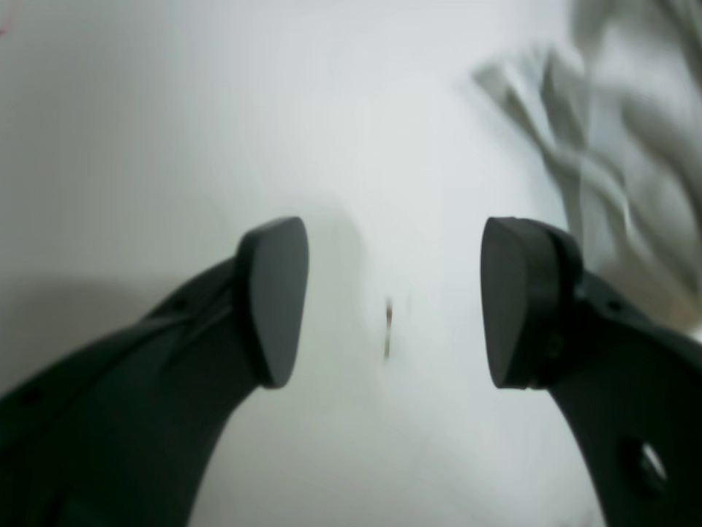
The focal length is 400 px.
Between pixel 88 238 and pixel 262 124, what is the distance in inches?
4.11

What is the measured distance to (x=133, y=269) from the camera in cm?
20.8

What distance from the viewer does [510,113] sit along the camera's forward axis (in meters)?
0.220

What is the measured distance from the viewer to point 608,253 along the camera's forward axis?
187mm

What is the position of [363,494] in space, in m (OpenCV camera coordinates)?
(0.006, 0.099, 0.169)

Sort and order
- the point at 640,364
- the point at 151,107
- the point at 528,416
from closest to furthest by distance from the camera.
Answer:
1. the point at 640,364
2. the point at 528,416
3. the point at 151,107

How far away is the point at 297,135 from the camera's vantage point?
0.740 feet

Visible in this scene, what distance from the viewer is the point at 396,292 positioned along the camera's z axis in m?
0.194

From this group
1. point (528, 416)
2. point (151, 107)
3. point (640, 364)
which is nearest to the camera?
point (640, 364)

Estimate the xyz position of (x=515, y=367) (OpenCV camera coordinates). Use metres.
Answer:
(0.036, 0.023, 0.084)

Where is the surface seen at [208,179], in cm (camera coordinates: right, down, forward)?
(-7.3, -4.4, 22.1)

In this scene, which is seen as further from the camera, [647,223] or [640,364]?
[647,223]

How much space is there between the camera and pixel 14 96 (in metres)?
0.246

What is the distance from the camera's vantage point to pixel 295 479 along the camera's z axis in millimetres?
173

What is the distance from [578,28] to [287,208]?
0.702 feet

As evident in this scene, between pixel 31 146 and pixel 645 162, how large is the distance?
1.087 ft

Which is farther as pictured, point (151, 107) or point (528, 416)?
point (151, 107)

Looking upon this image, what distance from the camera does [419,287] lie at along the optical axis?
19.4 centimetres

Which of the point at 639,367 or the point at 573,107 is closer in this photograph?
the point at 639,367

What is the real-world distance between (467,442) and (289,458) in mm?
78

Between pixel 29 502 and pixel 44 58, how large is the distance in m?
0.284

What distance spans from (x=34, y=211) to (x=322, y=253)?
0.147 meters

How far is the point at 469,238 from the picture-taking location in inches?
7.84
